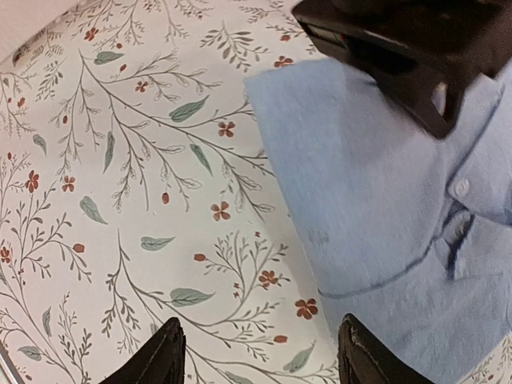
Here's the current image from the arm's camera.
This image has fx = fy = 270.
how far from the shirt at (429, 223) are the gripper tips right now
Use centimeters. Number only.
11.9
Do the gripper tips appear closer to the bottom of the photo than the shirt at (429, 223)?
yes
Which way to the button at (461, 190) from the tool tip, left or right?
right
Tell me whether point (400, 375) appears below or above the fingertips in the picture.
below
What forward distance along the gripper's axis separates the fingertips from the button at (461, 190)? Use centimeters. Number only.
6.6
